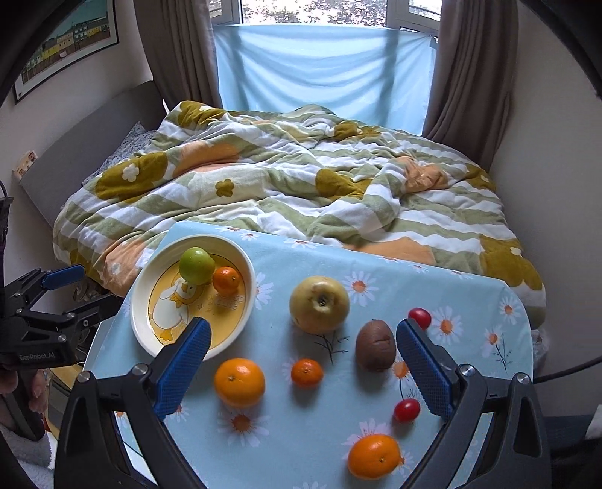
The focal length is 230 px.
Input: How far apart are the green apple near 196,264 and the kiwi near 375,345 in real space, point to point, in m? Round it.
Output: Just about 0.25 m.
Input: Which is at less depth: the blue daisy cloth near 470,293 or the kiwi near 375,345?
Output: the kiwi
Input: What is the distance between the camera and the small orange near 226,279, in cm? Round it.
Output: 29 cm or so.
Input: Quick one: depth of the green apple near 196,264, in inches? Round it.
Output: Somewhere near 11 in.
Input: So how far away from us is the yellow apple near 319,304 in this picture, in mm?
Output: Maybe 251 mm.
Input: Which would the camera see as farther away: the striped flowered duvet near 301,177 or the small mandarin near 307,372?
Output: The striped flowered duvet, it's more distant.
